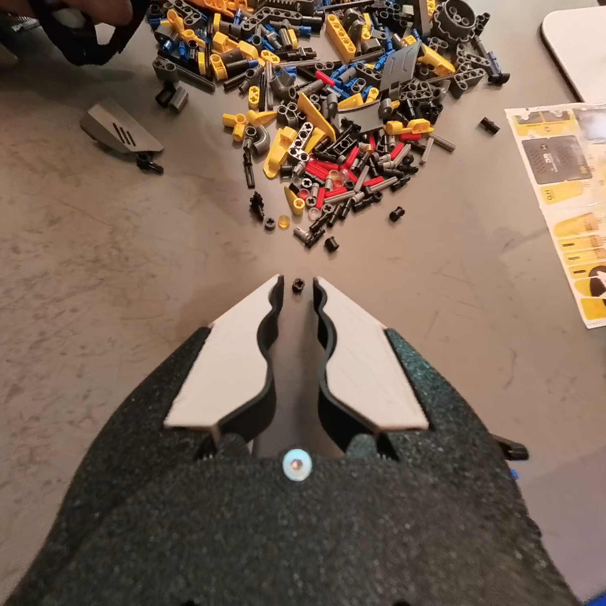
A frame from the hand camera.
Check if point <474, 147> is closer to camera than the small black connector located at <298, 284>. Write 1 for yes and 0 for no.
0
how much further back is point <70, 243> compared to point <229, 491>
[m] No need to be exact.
Estimated 0.10 meters.
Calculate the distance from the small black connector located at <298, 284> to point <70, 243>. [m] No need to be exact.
Somewhere around 0.14 meters.
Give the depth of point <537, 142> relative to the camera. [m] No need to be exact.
About 0.21 meters.
